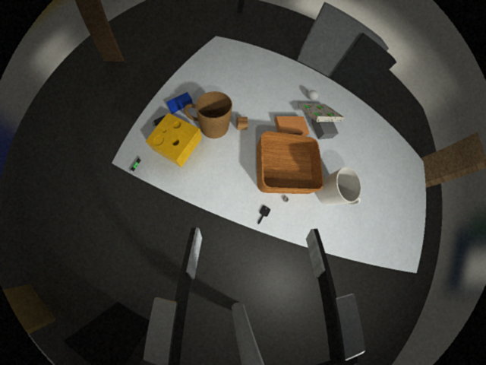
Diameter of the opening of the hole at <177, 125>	22 millimeters
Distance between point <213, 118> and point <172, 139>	114 millimeters
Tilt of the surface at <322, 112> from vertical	60°
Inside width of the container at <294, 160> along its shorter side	140 millimeters
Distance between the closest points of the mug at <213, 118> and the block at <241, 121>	21 millimeters
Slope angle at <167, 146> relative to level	1°
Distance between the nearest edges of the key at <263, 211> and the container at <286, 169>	32 millimeters
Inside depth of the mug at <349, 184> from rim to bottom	95 millimeters
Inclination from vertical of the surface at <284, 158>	90°
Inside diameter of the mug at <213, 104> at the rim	81 millimeters
